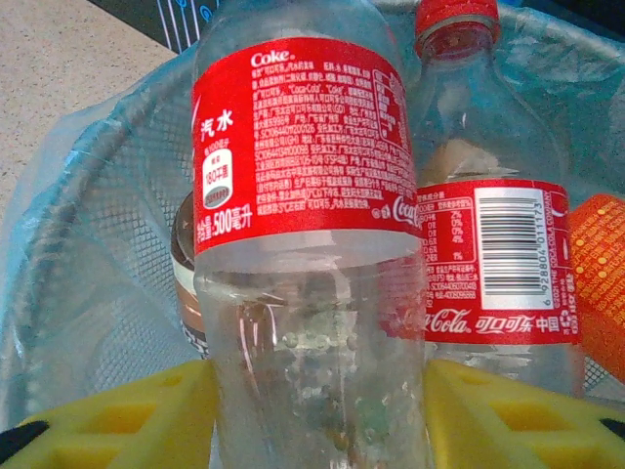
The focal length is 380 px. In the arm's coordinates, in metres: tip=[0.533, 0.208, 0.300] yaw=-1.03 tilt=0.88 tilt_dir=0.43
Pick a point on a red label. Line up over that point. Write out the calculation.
Red label: pixel (303, 142)
Going straight down, the gripper lands at: (319, 380)
Error right in the picture ~ -0.008 m
Error up in the picture ~ 0.041 m
Picture right, in the arm's axes = (cos(yaw), sin(yaw)) = (cos(-1.03), sin(-1.03)) = (0.515, -0.857)
Picture up, in the arm's axes = (-sin(yaw), cos(yaw)) = (0.857, 0.515)
Move = error right * picture right + error up * picture up = -0.008 * (0.515, -0.857) + 0.041 * (0.857, 0.515) = (0.031, 0.028) m
Target = tip + move = (0.533, 0.208) + (0.031, 0.028) = (0.564, 0.236) m
Length of the move = sqrt(0.031**2 + 0.028**2) = 0.042 m
Lined up before the move (within 0.02 m)? 0.042 >= 0.02, so no
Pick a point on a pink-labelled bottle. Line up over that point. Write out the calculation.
Pink-labelled bottle: pixel (311, 278)
Going straight down, the gripper lands at: (319, 380)
Error right in the picture ~ -0.005 m
Error up in the picture ~ 0.016 m
Picture right, in the arm's axes = (cos(yaw), sin(yaw)) = (cos(-1.03), sin(-1.03)) = (0.515, -0.857)
Picture up, in the arm's axes = (-sin(yaw), cos(yaw)) = (0.857, 0.515)
Move = error right * picture right + error up * picture up = -0.005 * (0.515, -0.857) + 0.016 * (0.857, 0.515) = (0.011, 0.013) m
Target = tip + move = (0.533, 0.208) + (0.011, 0.013) = (0.544, 0.221) m
Length of the move = sqrt(0.011**2 + 0.013**2) = 0.017 m
Lined up before the move (within 0.02 m)? 0.017 < 0.02, so yes
